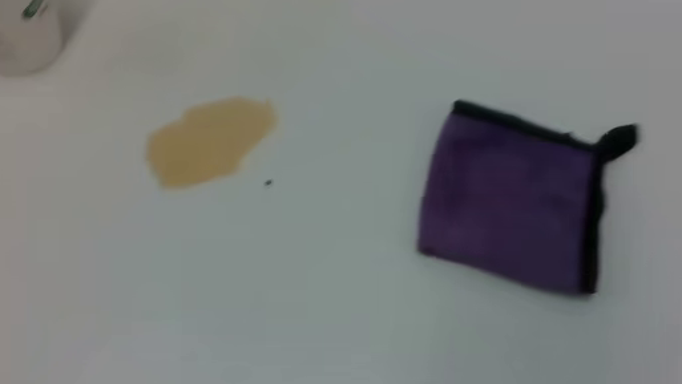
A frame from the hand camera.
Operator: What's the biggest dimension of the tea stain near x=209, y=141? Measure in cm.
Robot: 8.8 cm
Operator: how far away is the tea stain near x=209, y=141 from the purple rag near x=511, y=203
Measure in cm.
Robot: 19.9 cm
